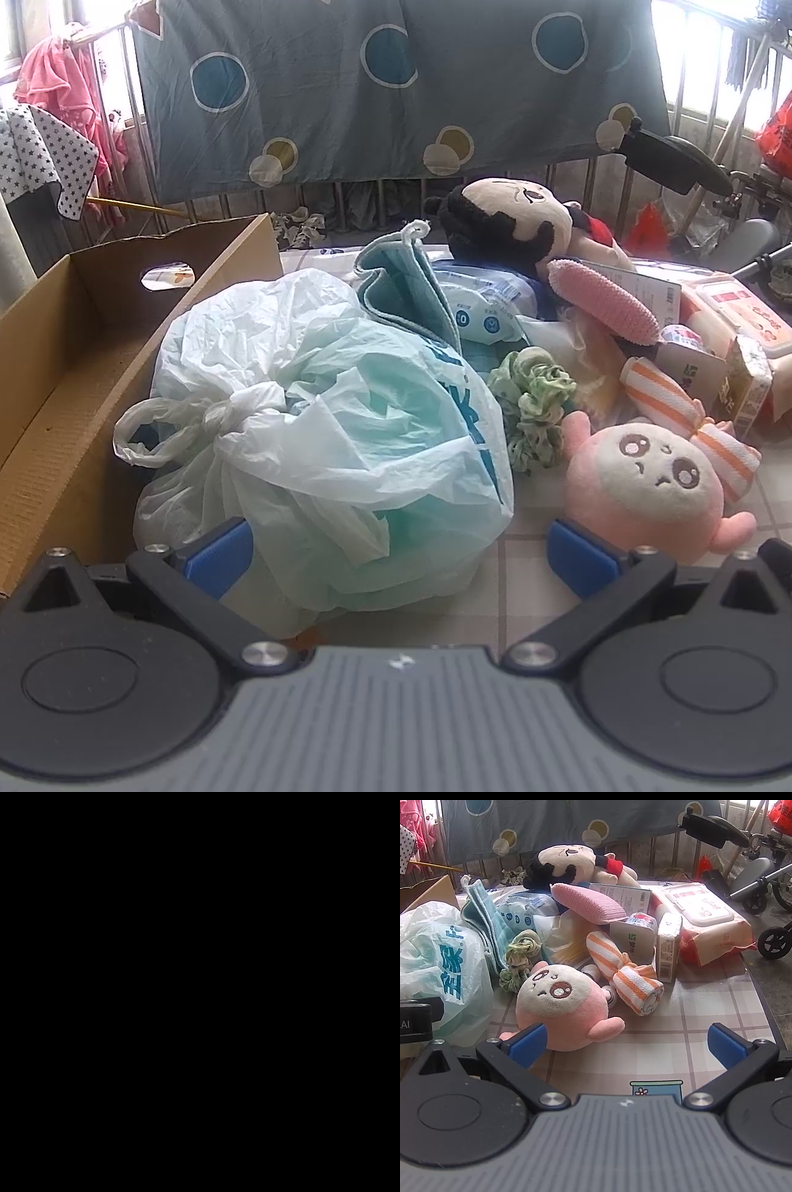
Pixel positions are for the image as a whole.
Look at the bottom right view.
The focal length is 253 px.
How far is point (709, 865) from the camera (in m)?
1.19
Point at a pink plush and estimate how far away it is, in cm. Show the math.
Pixel: (562, 1007)
Opposite edges: (516, 998), (625, 1022)
Size in pixels = sqrt((625 - 516)^2 + (1022 - 998)^2) = 112 px
Real size ≈ 9.9 cm
Depth = focal length * real size / size in pixels = 253 * 9.9 / 112 = 22.4 cm
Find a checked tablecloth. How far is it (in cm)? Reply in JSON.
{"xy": [673, 1003], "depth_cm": 31.6}
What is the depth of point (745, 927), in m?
0.36
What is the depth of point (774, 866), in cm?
82.5
